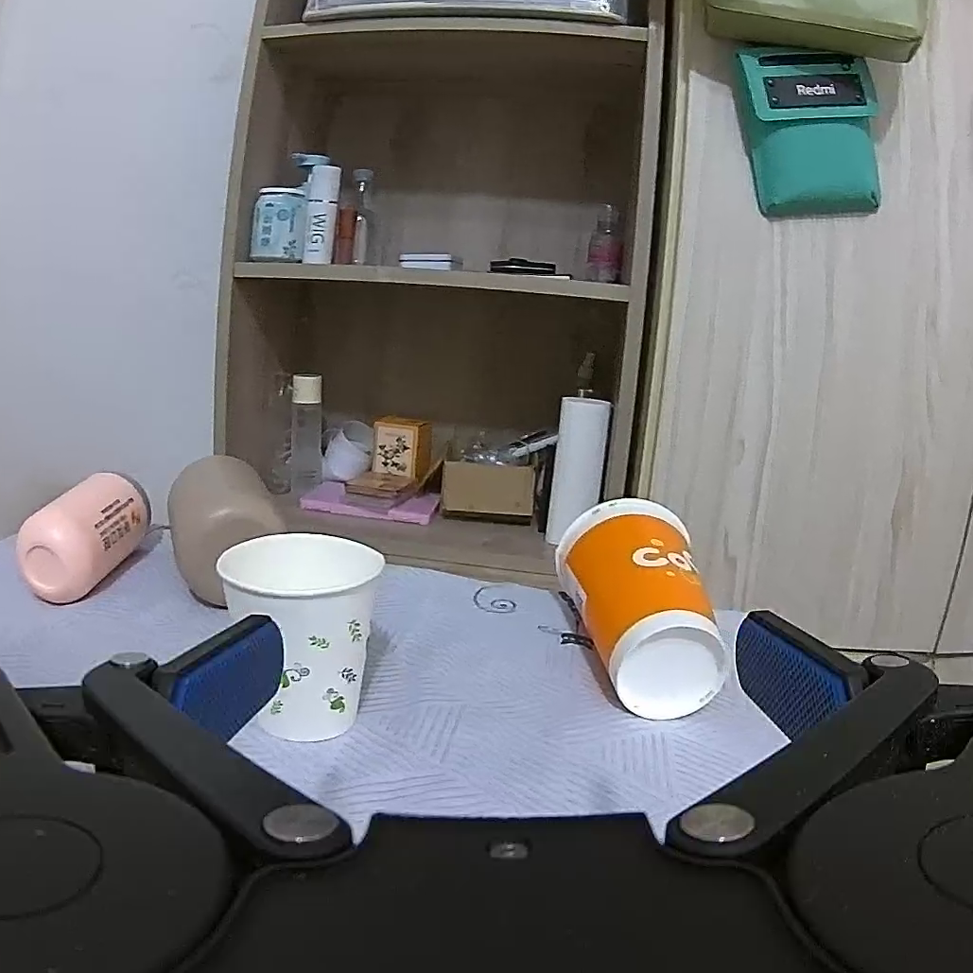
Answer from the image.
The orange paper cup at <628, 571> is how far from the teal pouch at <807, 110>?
Around 49.0 centimeters.
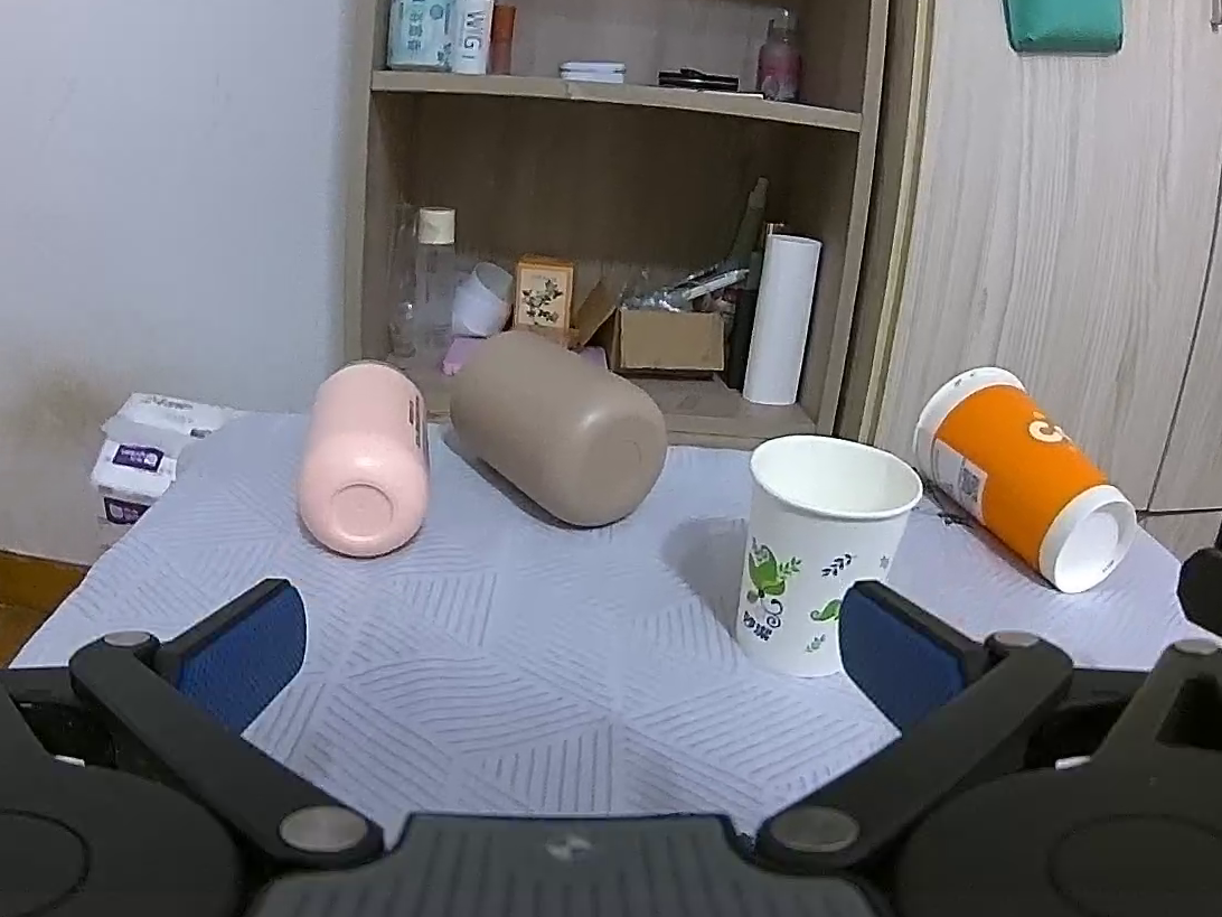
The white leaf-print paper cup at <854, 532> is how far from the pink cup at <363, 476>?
Around 19.8 centimeters.
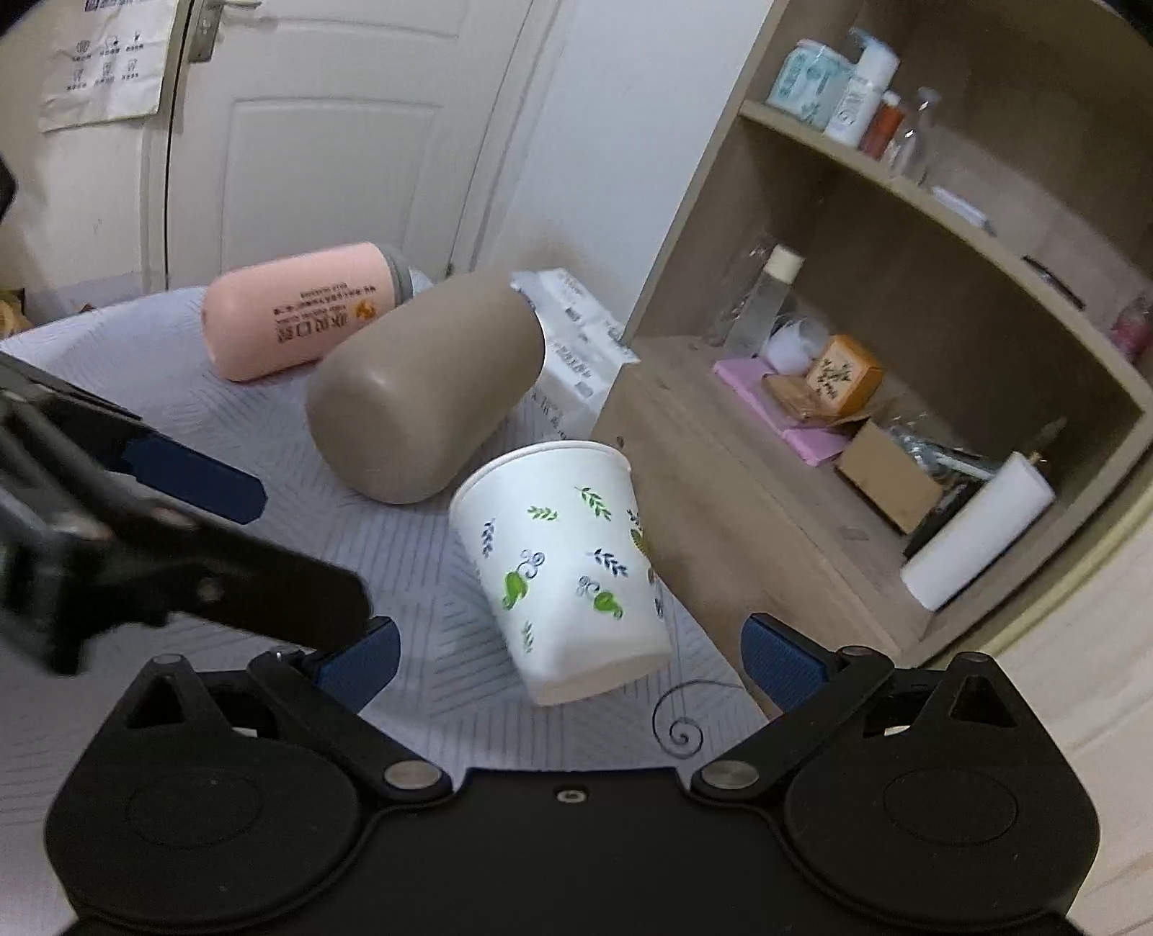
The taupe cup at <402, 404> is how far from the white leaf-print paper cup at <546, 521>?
Around 6.7 centimeters.
